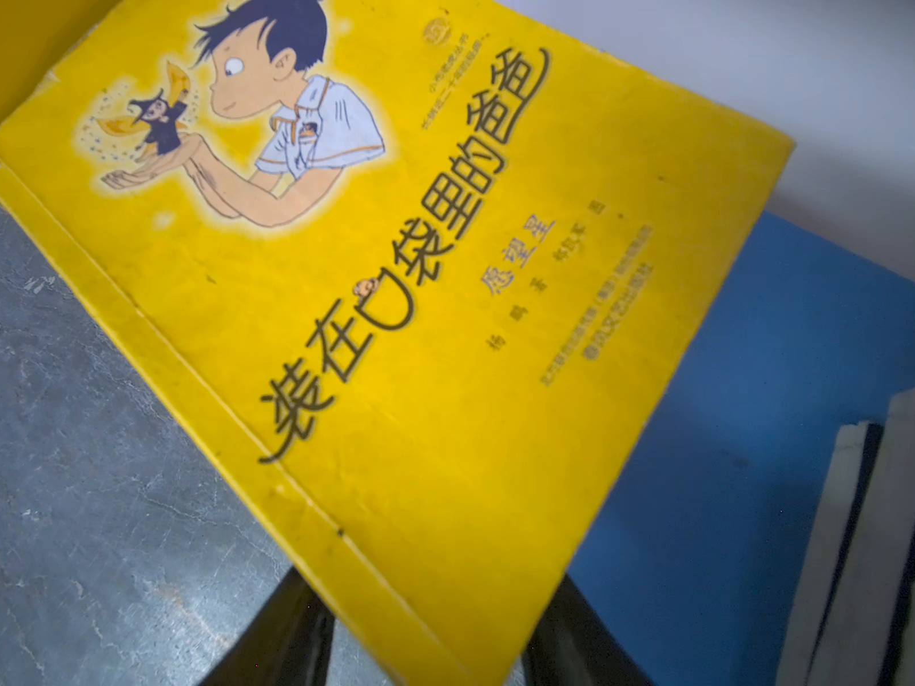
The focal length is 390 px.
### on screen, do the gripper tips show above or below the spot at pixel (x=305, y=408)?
Below

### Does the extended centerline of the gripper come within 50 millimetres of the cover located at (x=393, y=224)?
No

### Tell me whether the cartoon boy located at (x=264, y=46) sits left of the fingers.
Yes

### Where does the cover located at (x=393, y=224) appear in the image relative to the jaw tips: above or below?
Above

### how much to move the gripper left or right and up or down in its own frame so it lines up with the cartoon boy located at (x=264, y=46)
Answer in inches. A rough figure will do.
Left 2 inches, then up 4 inches

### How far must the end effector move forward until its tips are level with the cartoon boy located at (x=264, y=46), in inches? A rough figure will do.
Roughly 3 inches

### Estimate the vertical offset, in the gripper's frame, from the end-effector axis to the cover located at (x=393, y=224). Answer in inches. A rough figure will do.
Up 3 inches

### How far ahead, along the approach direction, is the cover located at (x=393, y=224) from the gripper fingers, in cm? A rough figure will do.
Roughly 3 centimetres

